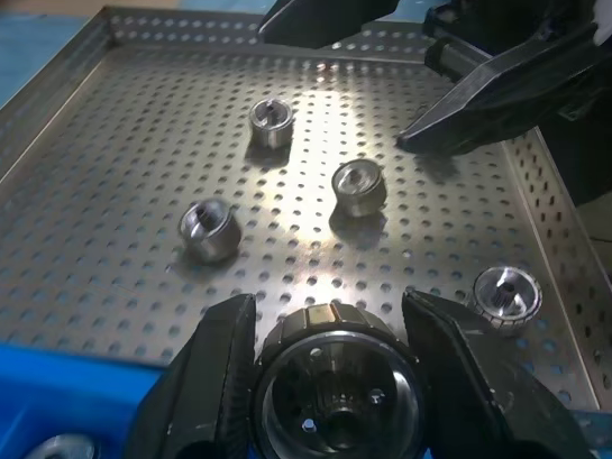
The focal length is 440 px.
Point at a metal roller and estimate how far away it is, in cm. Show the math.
Position in the image: (339, 400)
Edges: (253, 401), (425, 401)
Span in the image = 425 - 253 = 172 px
Real span ≈ 3.3 cm
Distance = focal length · real span / span in the image = 440 · 3.3 / 172 = 8.4 cm
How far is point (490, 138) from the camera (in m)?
0.140
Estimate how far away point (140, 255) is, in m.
0.286
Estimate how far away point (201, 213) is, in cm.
28.3
